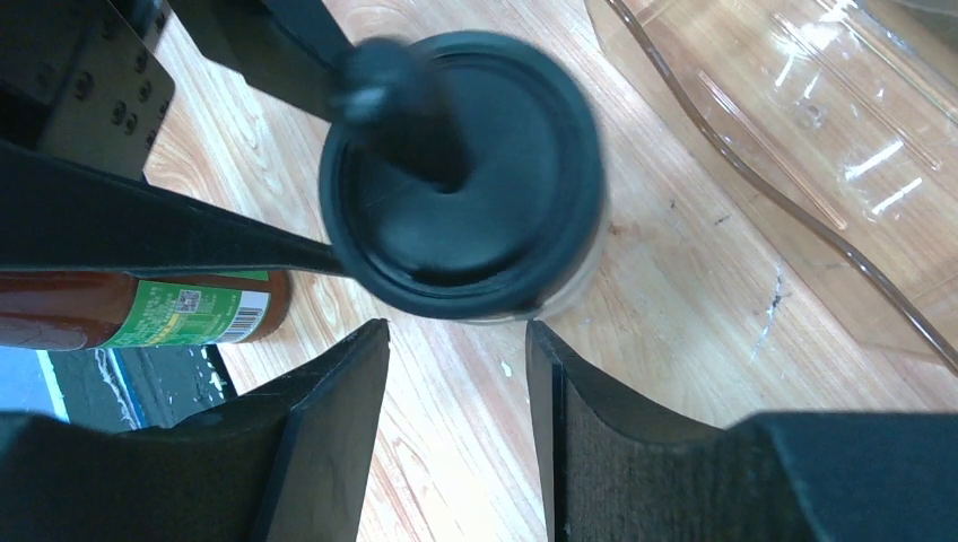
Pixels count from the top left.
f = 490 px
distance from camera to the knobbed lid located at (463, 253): 10.7cm
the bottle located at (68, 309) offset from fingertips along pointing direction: 1.2cm
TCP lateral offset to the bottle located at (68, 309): 13.0cm to the left
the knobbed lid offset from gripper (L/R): 0.4cm to the right
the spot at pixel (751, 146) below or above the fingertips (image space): above
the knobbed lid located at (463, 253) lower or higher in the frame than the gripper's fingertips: higher
